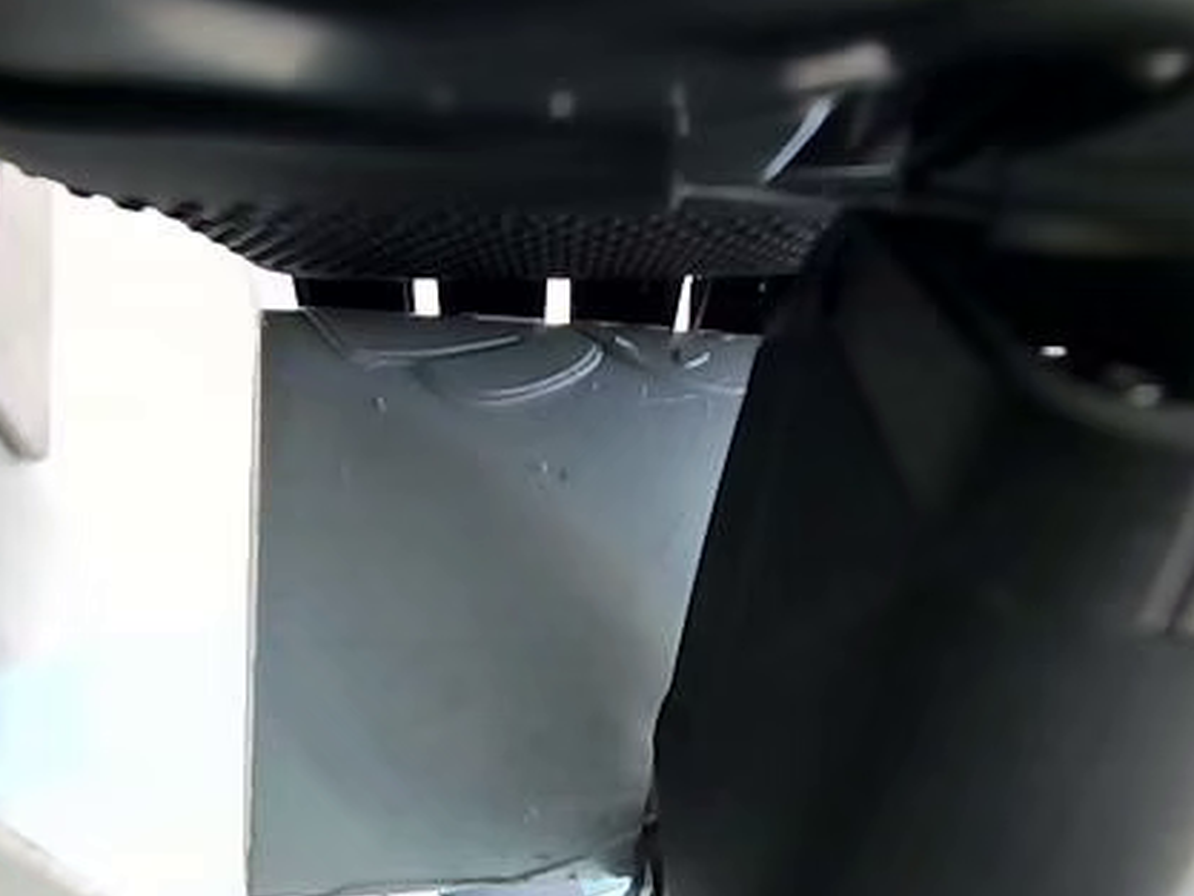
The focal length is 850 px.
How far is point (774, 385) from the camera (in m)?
0.06
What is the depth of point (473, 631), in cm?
9.2
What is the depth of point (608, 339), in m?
0.10
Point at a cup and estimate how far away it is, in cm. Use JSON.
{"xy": [448, 611], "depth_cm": 9.2}
